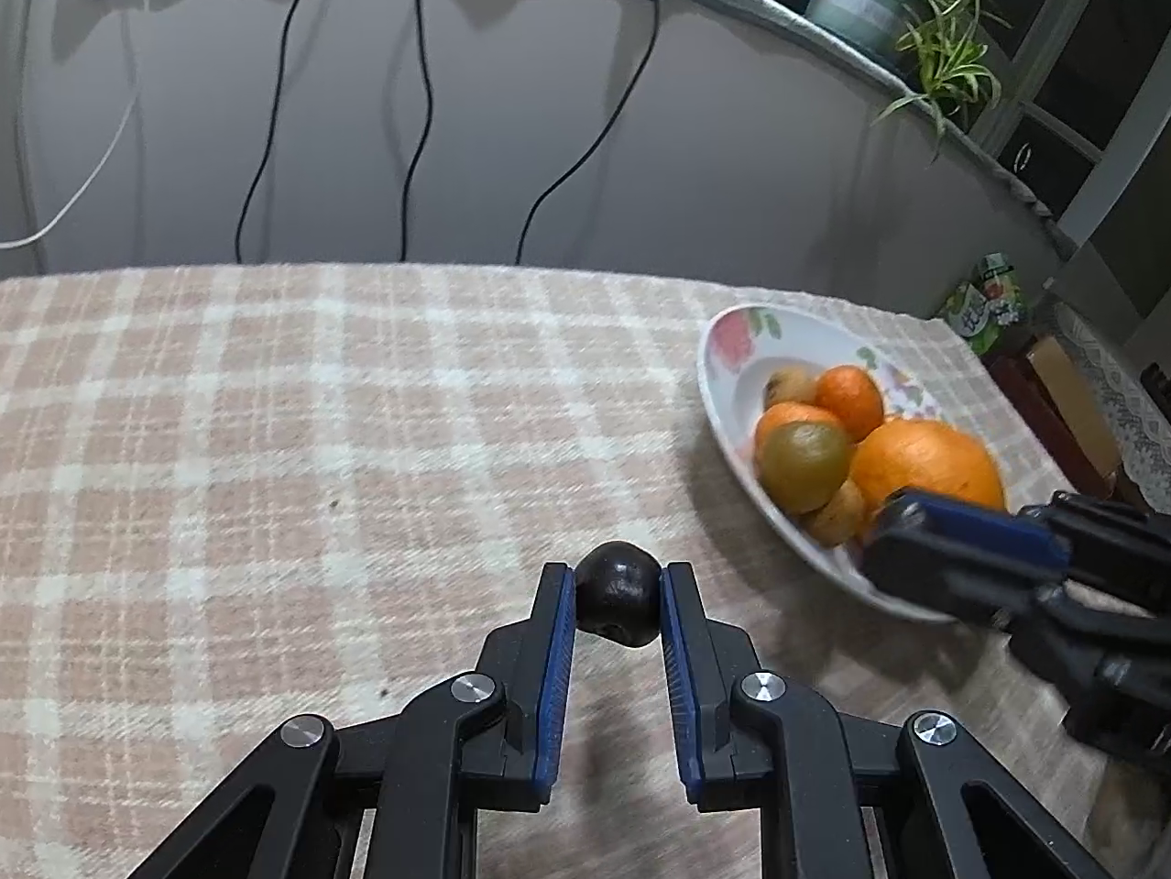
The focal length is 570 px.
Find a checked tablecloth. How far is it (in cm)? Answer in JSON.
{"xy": [263, 468], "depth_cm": 15.2}
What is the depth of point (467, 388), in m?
0.211
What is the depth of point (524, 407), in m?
0.215
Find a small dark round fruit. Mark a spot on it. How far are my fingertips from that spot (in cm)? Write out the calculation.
Where the fingertips would meet: at (616, 582), depth ≈ 13.1 cm
Small dark round fruit: at (618, 601), depth ≈ 12.1 cm
Ahead = object depth - fingertip depth = 12.1 - 13.1 = -1.0 cm
Right of the fingertips ≈ 0.0 cm
Down from the fingertips ≈ 0.2 cm
Distance = √(ahead² + right² + down²) = √((-1.0)² + 0.0² + 0.2²) = 1.0 cm
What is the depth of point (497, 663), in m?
0.088
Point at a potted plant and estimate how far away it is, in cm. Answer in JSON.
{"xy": [895, 1], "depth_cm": 41.4}
